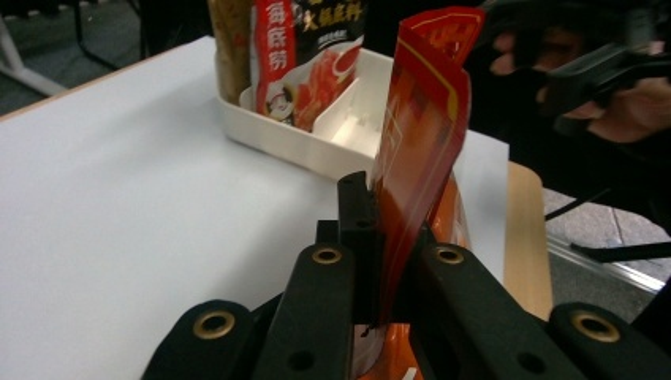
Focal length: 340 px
Operator: Would you say pixel column 504, row 148 lies more than 0.8 meters from where the camera is? (Y/N)
Robot: N
Operator: Estimate the camera's range to pixel column 18, row 40.
Robot: 1.650 meters
Operator: How far is pixel column 151, row 225 from pixel column 502, row 176?
Robot: 0.394 meters
Operator: How far does pixel column 18, row 40 sit from pixel column 363, row 81?
Robot: 2.078 meters
